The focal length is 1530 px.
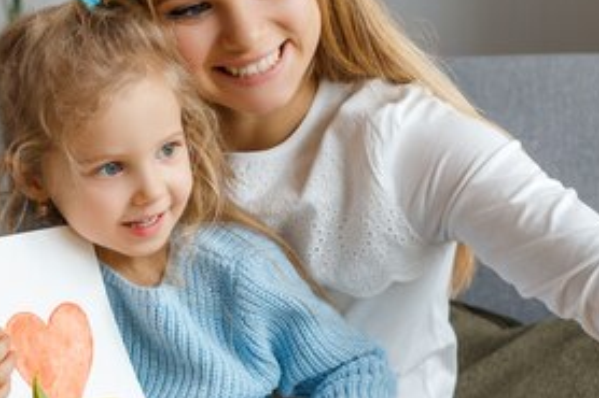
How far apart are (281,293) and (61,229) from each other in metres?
0.20

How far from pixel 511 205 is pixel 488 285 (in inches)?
22.9

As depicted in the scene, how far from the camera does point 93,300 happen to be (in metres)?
1.30

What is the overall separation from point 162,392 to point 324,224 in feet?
0.74

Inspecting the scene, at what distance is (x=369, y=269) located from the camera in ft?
4.67

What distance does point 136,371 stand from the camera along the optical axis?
134 cm

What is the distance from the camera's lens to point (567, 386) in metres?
1.62

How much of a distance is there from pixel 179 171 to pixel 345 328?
22 cm

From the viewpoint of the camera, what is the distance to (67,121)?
1247 mm

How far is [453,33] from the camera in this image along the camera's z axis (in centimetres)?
287

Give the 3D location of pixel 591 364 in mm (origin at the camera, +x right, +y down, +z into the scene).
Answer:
(308, 175, 1629)

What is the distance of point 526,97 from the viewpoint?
6.19 feet

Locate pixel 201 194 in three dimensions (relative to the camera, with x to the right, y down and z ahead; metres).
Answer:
(-0.09, 0.00, 1.38)

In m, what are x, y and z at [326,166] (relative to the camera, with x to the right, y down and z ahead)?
(0.03, -0.03, 1.44)

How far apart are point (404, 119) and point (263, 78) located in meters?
0.14

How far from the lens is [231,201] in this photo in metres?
1.43

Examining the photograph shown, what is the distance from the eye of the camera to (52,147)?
1.29 m

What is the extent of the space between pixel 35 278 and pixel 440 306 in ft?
1.42
